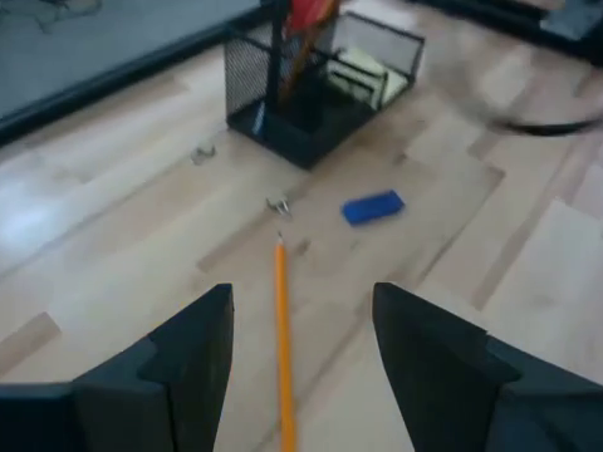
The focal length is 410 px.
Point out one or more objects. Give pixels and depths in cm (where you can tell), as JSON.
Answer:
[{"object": "organizer", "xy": [320, 78], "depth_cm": 43.5}, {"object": "red-handled scissors", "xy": [304, 16]}]

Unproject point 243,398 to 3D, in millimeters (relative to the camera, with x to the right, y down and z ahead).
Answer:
(-33, 98, 227)

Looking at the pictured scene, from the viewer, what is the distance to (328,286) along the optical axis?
11.25 inches

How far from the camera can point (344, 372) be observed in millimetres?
246

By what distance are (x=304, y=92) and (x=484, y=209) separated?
0.207m

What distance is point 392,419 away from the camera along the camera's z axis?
231mm

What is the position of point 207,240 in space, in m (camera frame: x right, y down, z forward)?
(-0.071, 0.011, 0.300)

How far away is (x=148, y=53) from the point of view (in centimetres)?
45.0

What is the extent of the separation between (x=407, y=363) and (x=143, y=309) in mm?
212

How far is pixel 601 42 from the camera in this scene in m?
0.529

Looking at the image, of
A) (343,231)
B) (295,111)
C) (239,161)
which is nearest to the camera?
(343,231)

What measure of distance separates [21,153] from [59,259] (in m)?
0.129

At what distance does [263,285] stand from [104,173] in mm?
172

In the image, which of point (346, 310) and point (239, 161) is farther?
point (239, 161)

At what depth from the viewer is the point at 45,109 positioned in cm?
36.4

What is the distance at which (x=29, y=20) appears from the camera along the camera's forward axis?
2.022m

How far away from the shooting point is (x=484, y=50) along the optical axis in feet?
1.839

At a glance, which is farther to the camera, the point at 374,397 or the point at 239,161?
the point at 239,161
